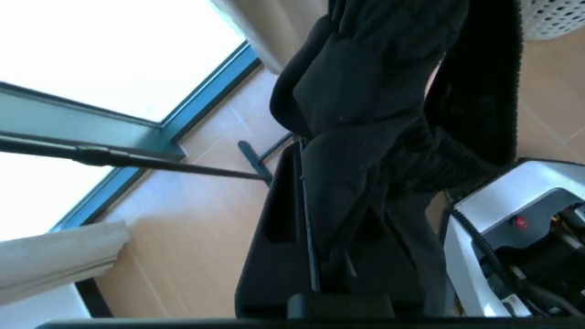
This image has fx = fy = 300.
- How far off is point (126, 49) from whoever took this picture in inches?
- Its depth is about 38 inches.
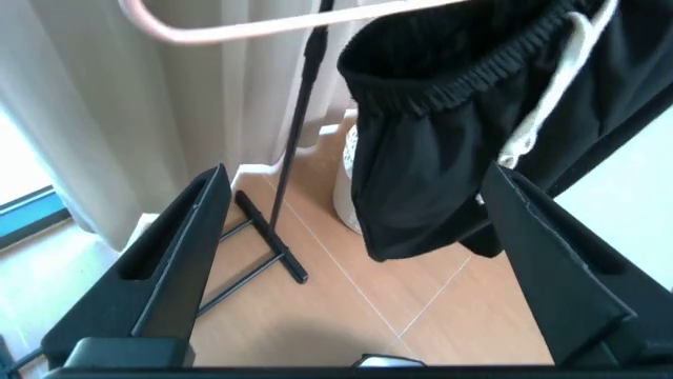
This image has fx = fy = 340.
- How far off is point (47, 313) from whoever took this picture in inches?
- Its depth is about 38 inches.
